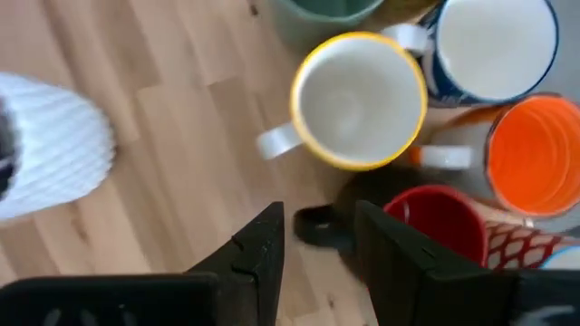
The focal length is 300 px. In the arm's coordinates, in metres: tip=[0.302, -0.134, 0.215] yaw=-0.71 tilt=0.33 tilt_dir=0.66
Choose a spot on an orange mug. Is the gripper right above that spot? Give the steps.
Orange mug: at (528, 170)
Going straight down, the gripper lands at: (291, 173)
Error right in the picture ≈ 0.165 m
Error up in the picture ≈ 0.010 m
Picture right, in the arm's axes = (cos(yaw), sin(yaw)) = (cos(-0.71), sin(-0.71)) = (0.758, -0.652)
Picture up, in the arm's axes = (-sin(yaw), cos(yaw)) = (0.652, 0.758)
Move = error right × picture right + error up × picture up = 0.165 × (0.758, -0.652) + 0.010 × (0.652, 0.758) = (0.132, -0.100) m
Target = tip + move = (0.302, -0.134) + (0.132, -0.100) = (0.434, -0.234) m
Length of the move = √(0.132² + (-0.100)²) = 0.166 m
Lined up (within 0.02 m)? 0.166 ≥ 0.02, so no
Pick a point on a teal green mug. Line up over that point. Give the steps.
Teal green mug: at (311, 21)
Going straight down, the gripper lands at: (291, 173)
Error right in the picture ≈ 0.005 m
Error up in the picture ≈ 0.107 m
Picture right, in the arm's axes = (cos(yaw), sin(yaw)) = (cos(-0.71), sin(-0.71)) = (0.758, -0.652)
Picture up, in the arm's axes = (-sin(yaw), cos(yaw)) = (0.652, 0.758)
Move = error right × picture right + error up × picture up = 0.005 × (0.758, -0.652) + 0.107 × (0.652, 0.758) = (0.074, 0.078) m
Target = tip + move = (0.302, -0.134) + (0.074, 0.078) = (0.376, -0.056) m
Length of the move = √(0.074² + 0.078²) = 0.108 m
Lined up before moving (within 0.02 m)? 0.108 ≥ 0.02, so no
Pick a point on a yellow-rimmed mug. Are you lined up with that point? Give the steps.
Yellow-rimmed mug: at (372, 139)
Going straight down, the gripper lands at: (291, 173)
Error right in the picture ≈ 0.049 m
Error up in the picture ≈ 0.032 m
Picture right, in the arm's axes = (cos(yaw), sin(yaw)) = (cos(-0.71), sin(-0.71)) = (0.758, -0.652)
Picture up, in the arm's axes = (-sin(yaw), cos(yaw)) = (0.652, 0.758)
Move = error right × picture right + error up × picture up = 0.049 × (0.758, -0.652) + 0.032 × (0.652, 0.758) = (0.058, -0.008) m
Target = tip + move = (0.302, -0.134) + (0.058, -0.008) = (0.360, -0.142) m
Length of the move = √(0.058² + (-0.008)²) = 0.059 m
Lined up (within 0.02 m)? 0.059 ≥ 0.02, so no
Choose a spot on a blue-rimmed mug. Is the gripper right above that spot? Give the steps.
Blue-rimmed mug: at (482, 42)
Going straight down, the gripper lands at: (291, 173)
Error right in the picture ≈ 0.113 m
Error up in the picture ≈ 0.094 m
Picture right, in the arm's axes = (cos(yaw), sin(yaw)) = (cos(-0.71), sin(-0.71)) = (0.758, -0.652)
Picture up, in the arm's axes = (-sin(yaw), cos(yaw)) = (0.652, 0.758)
Move = error right × picture right + error up × picture up = 0.113 × (0.758, -0.652) + 0.094 × (0.652, 0.758) = (0.147, -0.002) m
Target = tip + move = (0.302, -0.134) + (0.147, -0.002) = (0.449, -0.136) m
Length of the move = √(0.147² + (-0.002)²) = 0.147 m
Lined up (within 0.02 m)? 0.147 ≥ 0.02, so no
